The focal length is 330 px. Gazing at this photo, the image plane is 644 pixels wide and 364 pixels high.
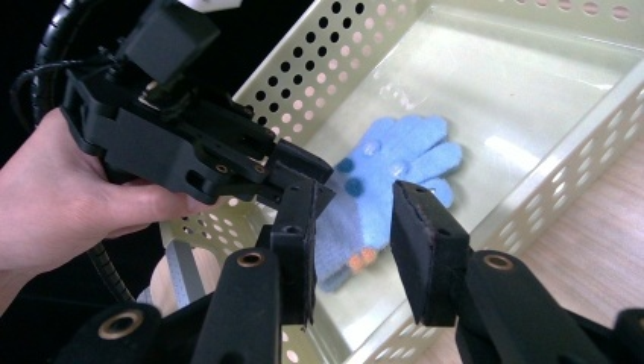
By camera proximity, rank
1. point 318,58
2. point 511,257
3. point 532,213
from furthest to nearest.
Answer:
point 318,58 → point 532,213 → point 511,257

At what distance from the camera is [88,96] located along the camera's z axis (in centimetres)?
14.0

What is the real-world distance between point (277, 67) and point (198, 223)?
0.137 m

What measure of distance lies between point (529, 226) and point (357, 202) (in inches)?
3.86

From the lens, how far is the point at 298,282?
7.2 centimetres

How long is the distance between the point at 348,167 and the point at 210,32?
0.122 m

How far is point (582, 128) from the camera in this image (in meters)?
0.108

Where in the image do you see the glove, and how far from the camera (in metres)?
[398,163], 0.219 metres

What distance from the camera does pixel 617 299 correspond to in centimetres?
14.7

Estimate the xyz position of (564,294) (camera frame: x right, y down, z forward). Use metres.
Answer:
(0.118, 0.055, 0.159)

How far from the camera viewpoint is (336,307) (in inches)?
8.85

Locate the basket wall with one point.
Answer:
(577, 152)

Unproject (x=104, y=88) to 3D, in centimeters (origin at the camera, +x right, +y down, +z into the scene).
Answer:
(-9.8, -4.2, 14.7)

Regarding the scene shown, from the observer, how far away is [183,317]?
6.2cm

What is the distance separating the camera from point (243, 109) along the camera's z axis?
0.219m

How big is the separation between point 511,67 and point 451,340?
18.0 cm

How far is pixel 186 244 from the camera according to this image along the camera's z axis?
0.228 metres

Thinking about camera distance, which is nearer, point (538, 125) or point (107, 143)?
point (107, 143)

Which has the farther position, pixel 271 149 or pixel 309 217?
pixel 271 149
